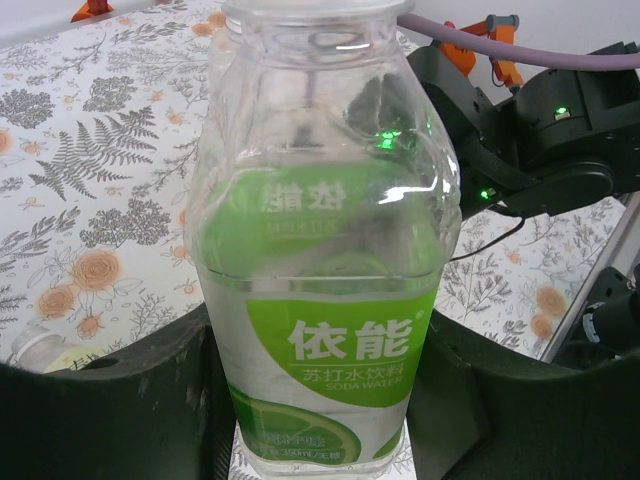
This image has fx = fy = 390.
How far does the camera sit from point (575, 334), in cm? 44.9
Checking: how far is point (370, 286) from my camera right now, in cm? 8.1
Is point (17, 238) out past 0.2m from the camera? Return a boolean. True
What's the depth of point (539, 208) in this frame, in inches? 9.5
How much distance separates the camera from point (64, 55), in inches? 19.4
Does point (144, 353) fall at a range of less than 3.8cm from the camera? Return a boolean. False
